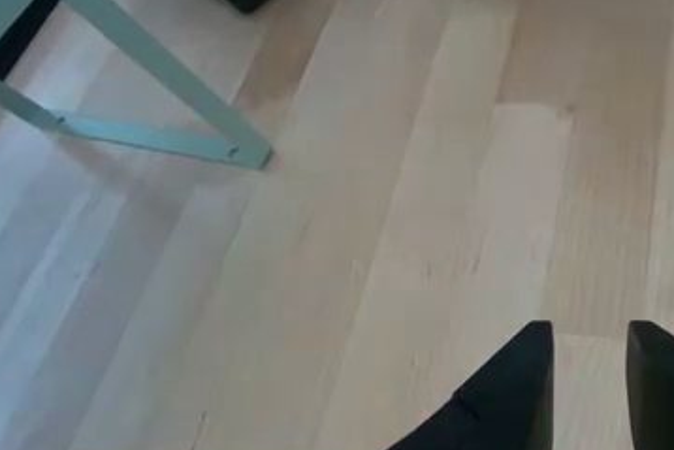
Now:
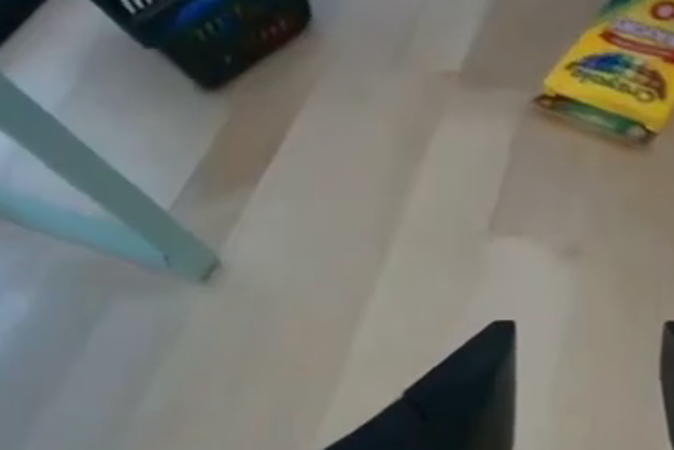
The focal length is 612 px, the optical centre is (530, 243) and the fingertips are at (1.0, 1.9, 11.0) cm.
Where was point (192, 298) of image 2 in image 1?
[254, 184]
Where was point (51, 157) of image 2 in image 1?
[147, 62]
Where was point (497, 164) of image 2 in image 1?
[502, 47]
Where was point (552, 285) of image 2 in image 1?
[554, 139]
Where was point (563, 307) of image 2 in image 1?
[563, 157]
